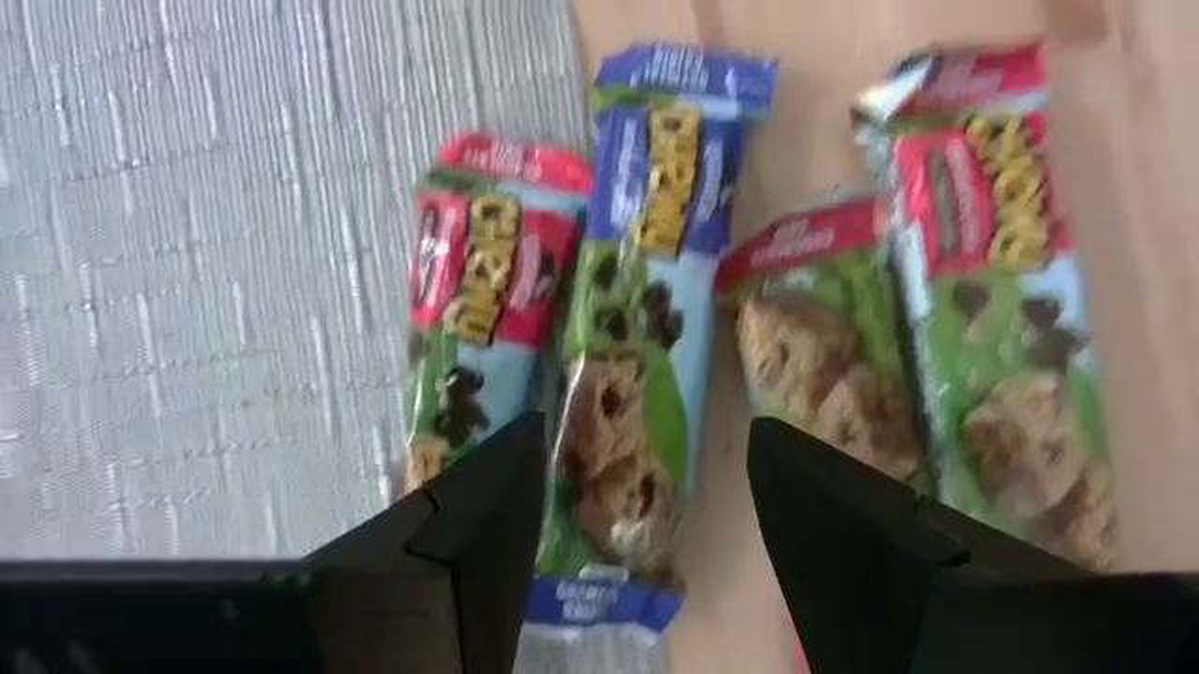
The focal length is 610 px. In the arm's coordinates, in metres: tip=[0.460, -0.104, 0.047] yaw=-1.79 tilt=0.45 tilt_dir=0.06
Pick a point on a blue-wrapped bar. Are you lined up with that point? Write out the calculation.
Blue-wrapped bar: pixel (637, 337)
Going straight down, the gripper lands at: (664, 440)
Gap right in the image ~ -0.005 m
Gap up in the image ~ 0.021 m
Image right, in the arm's axes = (cos(yaw), sin(yaw)) = (cos(-1.79), sin(-1.79)) = (-0.217, -0.976)
Image up, in the arm's axes = (-sin(yaw), cos(yaw)) = (0.976, -0.217)
Move = gap right * image right + gap up * image up = -0.005 * (-0.217, -0.976) + 0.021 * (0.976, -0.217) = (0.022, 0.000) m
New position = tip + move = (0.460, -0.104) + (0.022, 0.000) = (0.482, -0.104) m
Length of the move = sqrt(0.022**2 + 0.000**2) = 0.022 m
Lined up (within 0.02 m)? 0.022 >= 0.02, so no
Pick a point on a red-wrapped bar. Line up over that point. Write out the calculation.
Red-wrapped bar: pixel (476, 307)
Going straight down, the gripper lands at: (664, 440)
Gap right in the image ~ -0.040 m
Gap up in the image ~ 0.028 m
Image right, in the arm's axes = (cos(yaw), sin(yaw)) = (cos(-1.79), sin(-1.79)) = (-0.217, -0.976)
Image up, in the arm's axes = (-sin(yaw), cos(yaw)) = (0.976, -0.217)
Move = gap right * image right + gap up * image up = -0.040 * (-0.217, -0.976) + 0.028 * (0.976, -0.217) = (0.036, 0.033) m
New position = tip + move = (0.460, -0.104) + (0.036, 0.033) = (0.496, -0.071) m
Length of the move = sqrt(0.036**2 + 0.033**2) = 0.049 m
Already lined up (within 0.02 m)? 0.049 >= 0.02, so no
